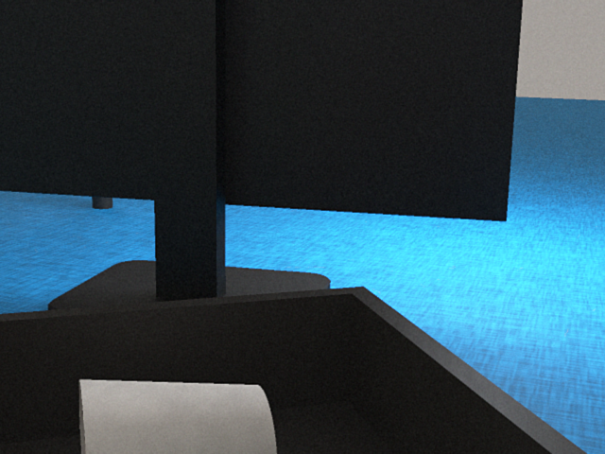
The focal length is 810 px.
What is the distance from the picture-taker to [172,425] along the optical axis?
0.345m

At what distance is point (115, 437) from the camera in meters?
0.334

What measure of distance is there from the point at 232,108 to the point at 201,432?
1.262 ft

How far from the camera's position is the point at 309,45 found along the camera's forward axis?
2.159 ft

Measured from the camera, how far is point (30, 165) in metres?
0.734

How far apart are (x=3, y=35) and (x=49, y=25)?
0.045m

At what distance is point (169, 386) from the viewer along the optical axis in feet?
1.200

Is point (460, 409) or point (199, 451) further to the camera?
point (460, 409)

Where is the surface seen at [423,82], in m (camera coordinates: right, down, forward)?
(0.097, -0.116, 0.644)

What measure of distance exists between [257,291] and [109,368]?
26.9 centimetres

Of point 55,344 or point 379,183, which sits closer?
point 55,344

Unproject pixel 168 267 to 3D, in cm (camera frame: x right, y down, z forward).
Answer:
(-11.5, 3.4, 69.6)

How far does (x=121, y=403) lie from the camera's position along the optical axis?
1.134 feet

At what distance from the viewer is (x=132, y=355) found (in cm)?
46.8

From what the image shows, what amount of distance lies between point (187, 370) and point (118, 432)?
145 mm

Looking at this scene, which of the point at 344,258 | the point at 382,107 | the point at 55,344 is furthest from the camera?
the point at 344,258

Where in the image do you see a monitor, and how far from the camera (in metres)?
[224, 117], 0.682 metres

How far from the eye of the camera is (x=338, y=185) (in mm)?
677
